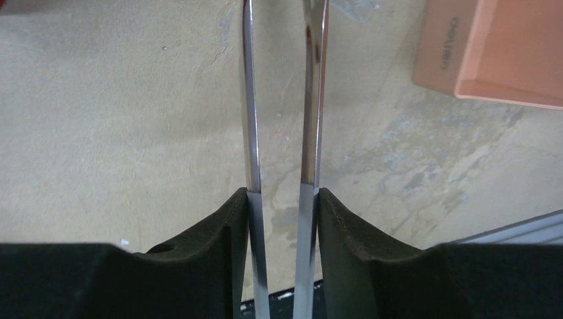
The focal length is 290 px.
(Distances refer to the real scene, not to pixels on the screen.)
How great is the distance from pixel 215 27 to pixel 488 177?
299 mm

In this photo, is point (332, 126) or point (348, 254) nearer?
point (348, 254)

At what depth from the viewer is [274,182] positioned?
22.2 cm

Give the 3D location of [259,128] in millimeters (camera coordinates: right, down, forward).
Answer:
(-19, -25, 200)

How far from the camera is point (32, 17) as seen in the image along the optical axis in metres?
0.140

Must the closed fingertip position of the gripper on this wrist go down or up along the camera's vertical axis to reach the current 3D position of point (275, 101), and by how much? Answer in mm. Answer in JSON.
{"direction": "up", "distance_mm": 58}

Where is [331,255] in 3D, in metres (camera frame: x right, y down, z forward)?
(0.015, 0.030, 0.095)

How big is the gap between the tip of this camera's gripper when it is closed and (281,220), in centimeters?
9.6

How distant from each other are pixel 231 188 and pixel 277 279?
11.1 centimetres

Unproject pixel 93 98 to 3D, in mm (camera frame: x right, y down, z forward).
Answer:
(-110, -38, 162)

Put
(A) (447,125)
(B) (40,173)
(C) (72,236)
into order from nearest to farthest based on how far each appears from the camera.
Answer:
(B) (40,173), (C) (72,236), (A) (447,125)

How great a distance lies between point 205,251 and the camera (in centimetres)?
7.0

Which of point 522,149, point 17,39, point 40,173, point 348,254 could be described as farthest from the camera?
point 522,149

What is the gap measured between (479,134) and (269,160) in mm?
201

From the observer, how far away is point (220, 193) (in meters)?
0.213

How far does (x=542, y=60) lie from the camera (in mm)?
186

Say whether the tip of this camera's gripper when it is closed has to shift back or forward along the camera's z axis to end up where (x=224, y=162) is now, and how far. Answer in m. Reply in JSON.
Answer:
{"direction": "forward", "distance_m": 0.053}

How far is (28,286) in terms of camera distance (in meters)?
0.032

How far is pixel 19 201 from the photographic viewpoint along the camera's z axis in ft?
0.569

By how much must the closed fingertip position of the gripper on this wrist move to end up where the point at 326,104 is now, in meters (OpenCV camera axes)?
(0.030, -0.058, 0.057)

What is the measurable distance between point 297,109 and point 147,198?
0.120 metres

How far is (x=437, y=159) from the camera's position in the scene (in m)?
0.263

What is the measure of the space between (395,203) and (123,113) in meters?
0.235

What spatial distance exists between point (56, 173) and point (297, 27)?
172 mm

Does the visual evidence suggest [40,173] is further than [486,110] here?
No

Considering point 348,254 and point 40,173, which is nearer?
point 348,254

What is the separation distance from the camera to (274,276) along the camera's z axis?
26.7 cm
